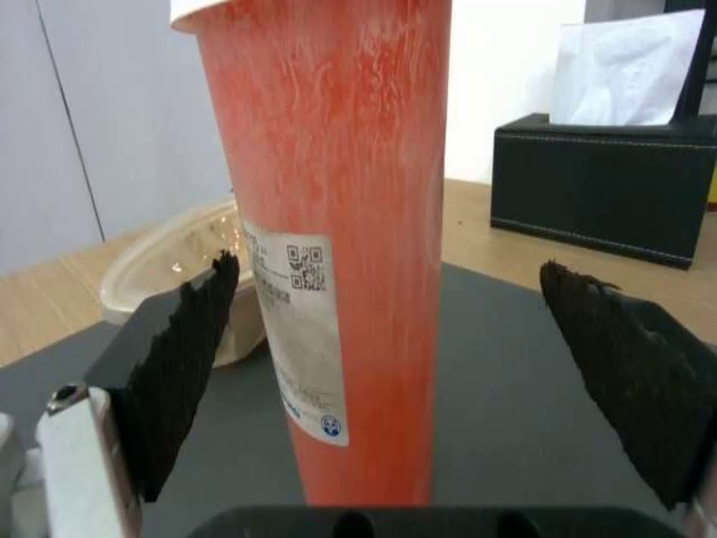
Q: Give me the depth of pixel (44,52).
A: Around 30.6 inches.
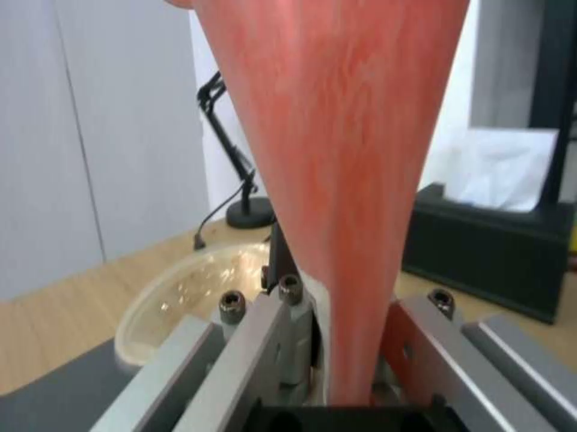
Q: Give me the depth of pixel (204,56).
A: Around 41.2 inches.
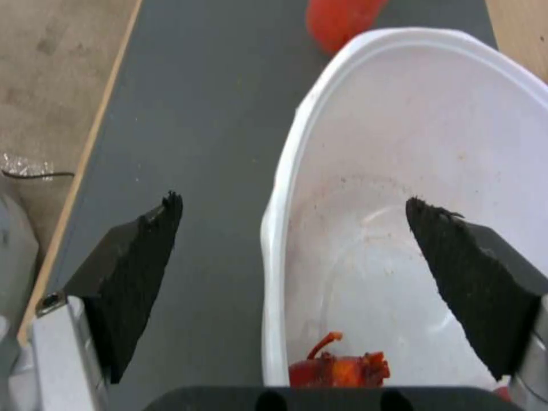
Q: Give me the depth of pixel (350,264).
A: Around 7.9 inches.
